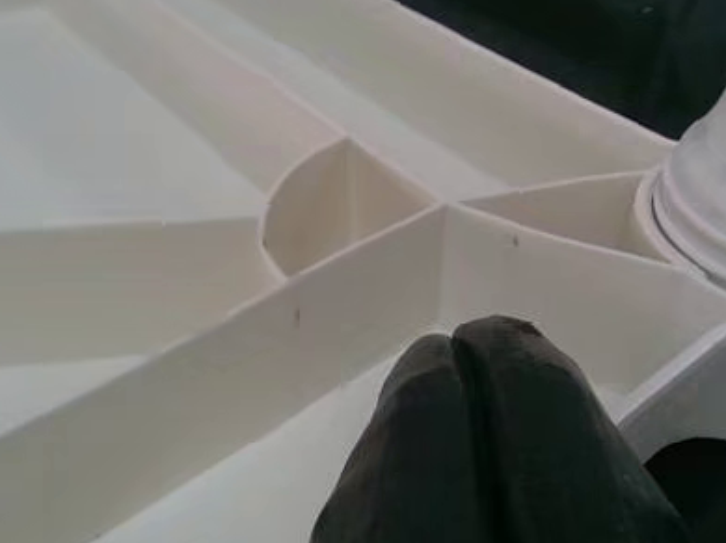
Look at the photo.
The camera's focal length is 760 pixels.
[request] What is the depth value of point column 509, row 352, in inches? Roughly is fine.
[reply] 3 inches
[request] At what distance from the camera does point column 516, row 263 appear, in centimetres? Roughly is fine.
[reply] 15 centimetres
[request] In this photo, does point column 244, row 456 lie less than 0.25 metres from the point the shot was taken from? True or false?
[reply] true
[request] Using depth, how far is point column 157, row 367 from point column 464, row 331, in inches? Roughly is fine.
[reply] 3 inches
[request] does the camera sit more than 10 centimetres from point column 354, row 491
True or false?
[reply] false
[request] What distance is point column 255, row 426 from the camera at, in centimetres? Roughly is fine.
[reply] 15 centimetres
